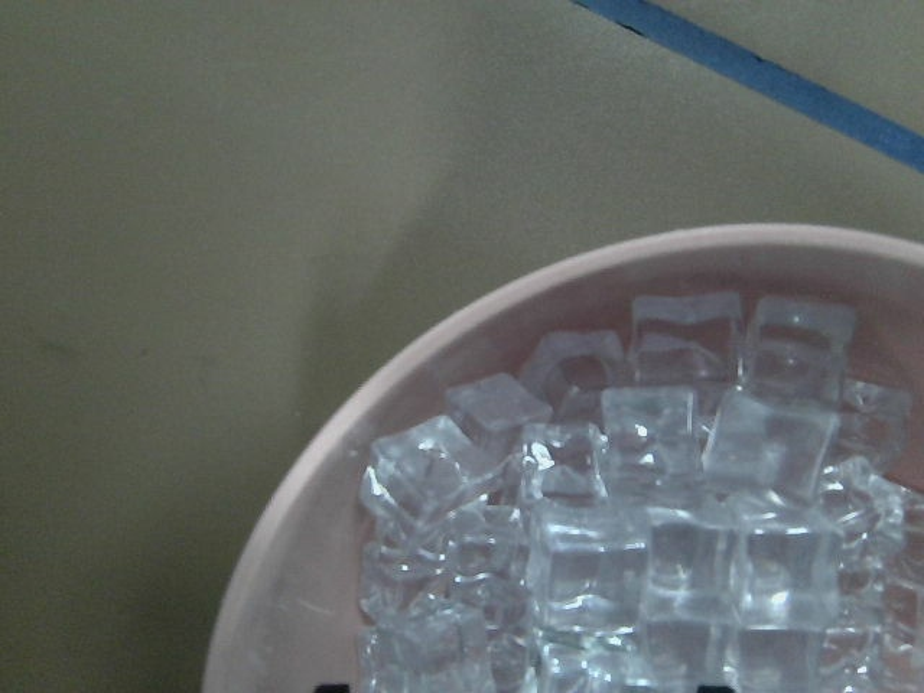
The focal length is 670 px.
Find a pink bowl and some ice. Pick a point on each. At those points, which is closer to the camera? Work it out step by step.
Pink bowl: pixel (283, 635), depth: about 14.8 cm
Ice: pixel (493, 407), depth: about 17.0 cm
Depths: 14.8 < 17.0
Closer to the camera: pink bowl
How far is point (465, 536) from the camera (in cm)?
16.6
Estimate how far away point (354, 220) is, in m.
0.21
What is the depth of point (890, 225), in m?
0.21
